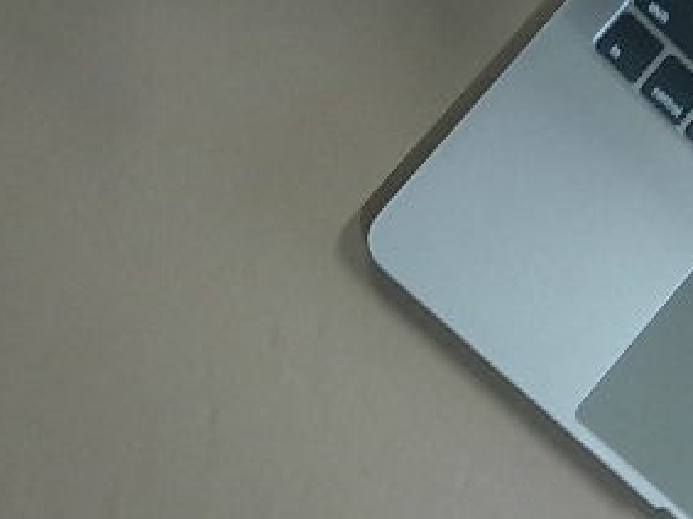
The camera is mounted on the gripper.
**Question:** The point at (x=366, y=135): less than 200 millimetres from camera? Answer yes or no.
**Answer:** No

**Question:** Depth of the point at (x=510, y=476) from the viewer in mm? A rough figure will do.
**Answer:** 348 millimetres

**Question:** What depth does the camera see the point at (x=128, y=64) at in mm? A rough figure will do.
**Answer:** 340 millimetres

